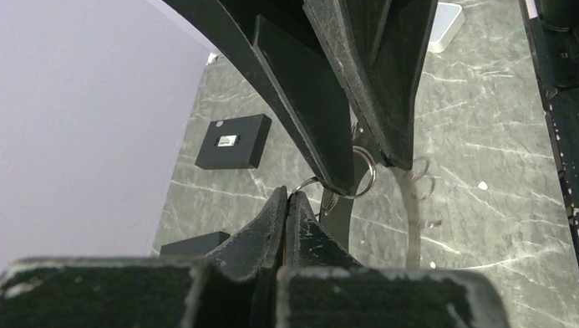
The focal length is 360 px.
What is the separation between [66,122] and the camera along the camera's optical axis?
0.665 m

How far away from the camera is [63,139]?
65.8 centimetres

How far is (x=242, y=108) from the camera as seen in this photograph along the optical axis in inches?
29.82

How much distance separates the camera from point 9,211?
581 mm

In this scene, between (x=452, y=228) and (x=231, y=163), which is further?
(x=231, y=163)

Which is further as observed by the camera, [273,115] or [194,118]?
[194,118]

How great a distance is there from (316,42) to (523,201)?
1.074 ft

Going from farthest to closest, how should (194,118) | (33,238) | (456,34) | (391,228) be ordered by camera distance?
1. (194,118)
2. (33,238)
3. (456,34)
4. (391,228)

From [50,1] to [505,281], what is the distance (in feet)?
2.757

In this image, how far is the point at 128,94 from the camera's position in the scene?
0.771 m

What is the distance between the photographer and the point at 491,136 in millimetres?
414

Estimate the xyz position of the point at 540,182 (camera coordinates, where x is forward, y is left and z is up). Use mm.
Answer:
(364, -263, -20)

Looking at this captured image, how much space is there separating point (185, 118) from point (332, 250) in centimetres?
84.7

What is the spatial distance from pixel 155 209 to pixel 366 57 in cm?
74.3

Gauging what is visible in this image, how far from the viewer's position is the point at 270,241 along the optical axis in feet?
0.299

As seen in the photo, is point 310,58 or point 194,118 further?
point 194,118

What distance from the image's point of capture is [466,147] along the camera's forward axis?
42.8 cm

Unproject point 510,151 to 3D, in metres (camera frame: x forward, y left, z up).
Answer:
(0.394, -0.251, 0.014)

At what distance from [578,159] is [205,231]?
0.566m

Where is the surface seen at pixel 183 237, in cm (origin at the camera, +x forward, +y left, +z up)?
(70.4, 20.2, -14.0)

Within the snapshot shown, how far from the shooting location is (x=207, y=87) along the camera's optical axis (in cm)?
89.1

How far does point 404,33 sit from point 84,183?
0.686 meters

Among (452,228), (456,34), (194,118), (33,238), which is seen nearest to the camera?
(452,228)
